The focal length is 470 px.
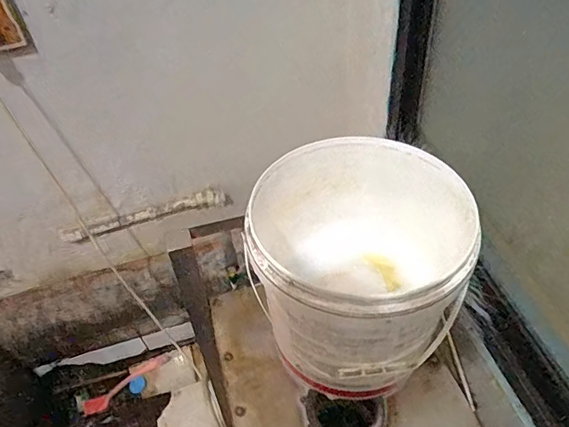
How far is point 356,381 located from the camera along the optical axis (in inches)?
26.59

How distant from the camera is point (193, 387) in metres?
1.499

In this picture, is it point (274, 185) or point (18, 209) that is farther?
point (18, 209)

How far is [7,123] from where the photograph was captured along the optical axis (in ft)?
3.213

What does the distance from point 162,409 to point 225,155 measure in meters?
0.823

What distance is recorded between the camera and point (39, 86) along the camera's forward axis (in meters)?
0.934

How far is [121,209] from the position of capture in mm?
1190

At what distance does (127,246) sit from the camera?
128.2 cm

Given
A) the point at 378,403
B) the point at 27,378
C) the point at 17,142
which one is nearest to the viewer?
the point at 378,403

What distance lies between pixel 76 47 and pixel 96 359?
1042 millimetres

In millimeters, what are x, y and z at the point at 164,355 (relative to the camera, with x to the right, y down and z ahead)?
(-402, 476, 1589)

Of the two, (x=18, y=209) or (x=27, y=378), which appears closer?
(x=18, y=209)

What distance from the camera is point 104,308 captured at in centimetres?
135.3

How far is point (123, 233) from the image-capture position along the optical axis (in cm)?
124.4

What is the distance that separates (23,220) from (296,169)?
0.781 meters

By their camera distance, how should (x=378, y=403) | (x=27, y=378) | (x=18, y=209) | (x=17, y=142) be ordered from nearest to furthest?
(x=378, y=403), (x=17, y=142), (x=18, y=209), (x=27, y=378)

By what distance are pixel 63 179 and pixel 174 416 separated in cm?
79.7

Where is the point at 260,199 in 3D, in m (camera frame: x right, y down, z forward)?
(-0.039, -0.022, 0.755)

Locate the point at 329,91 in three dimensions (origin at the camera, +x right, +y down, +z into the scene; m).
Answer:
(0.119, -0.322, 1.244)

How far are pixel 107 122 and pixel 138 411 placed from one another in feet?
3.246

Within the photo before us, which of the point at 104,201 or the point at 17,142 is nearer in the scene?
the point at 17,142

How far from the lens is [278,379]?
2.592 feet

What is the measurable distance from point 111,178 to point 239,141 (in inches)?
13.52
